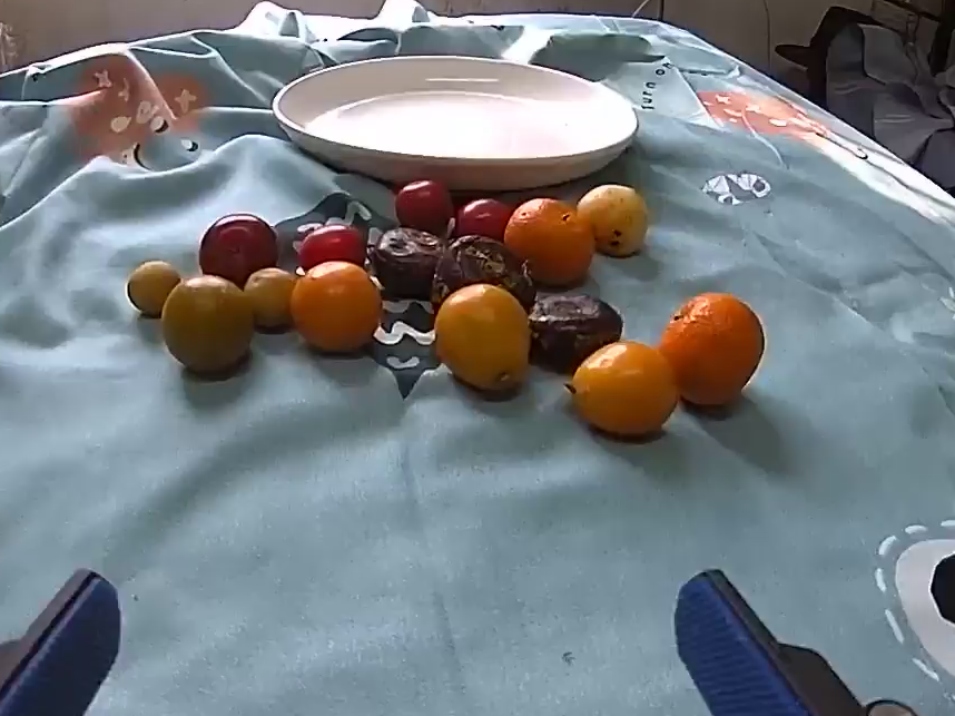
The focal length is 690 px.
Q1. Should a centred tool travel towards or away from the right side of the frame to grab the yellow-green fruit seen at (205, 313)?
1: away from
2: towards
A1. 1

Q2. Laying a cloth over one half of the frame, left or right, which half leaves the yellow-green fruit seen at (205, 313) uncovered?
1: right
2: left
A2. 1

